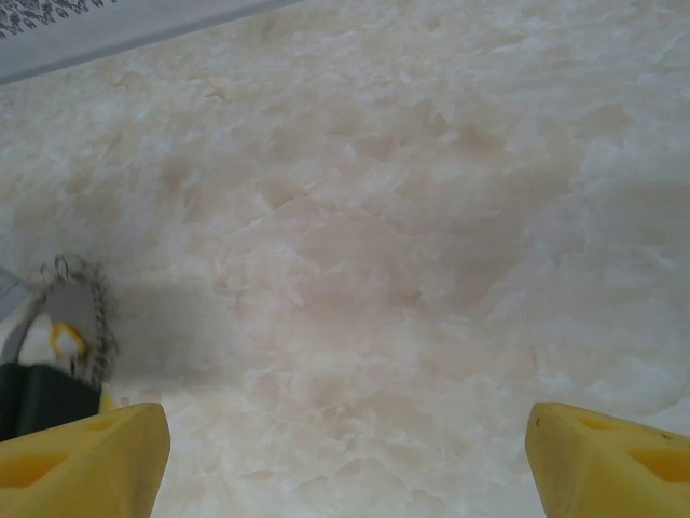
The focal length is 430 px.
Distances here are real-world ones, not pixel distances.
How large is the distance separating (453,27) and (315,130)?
15.1 centimetres

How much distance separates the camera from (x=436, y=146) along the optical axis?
326 mm

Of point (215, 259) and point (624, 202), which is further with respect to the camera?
point (215, 259)

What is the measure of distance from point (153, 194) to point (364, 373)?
27.8cm

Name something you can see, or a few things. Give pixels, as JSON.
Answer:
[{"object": "keyring", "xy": [70, 308]}]

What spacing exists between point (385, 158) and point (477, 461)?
0.223 metres

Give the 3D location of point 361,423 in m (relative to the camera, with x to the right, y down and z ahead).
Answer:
(0.010, 0.099, 0.262)

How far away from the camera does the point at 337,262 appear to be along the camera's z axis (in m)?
0.313

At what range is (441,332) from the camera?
0.269 meters

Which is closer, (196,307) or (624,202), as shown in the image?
(624,202)

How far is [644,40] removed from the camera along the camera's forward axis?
0.305 metres

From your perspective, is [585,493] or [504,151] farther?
[504,151]

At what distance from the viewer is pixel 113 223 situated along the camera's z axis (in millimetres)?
413

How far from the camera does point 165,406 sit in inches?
12.28

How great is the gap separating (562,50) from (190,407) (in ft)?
1.275

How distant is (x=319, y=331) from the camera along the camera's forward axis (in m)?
0.296

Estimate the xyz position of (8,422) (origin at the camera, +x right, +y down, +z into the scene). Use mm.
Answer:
(-157, 74, 196)

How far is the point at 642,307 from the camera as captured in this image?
23.8cm
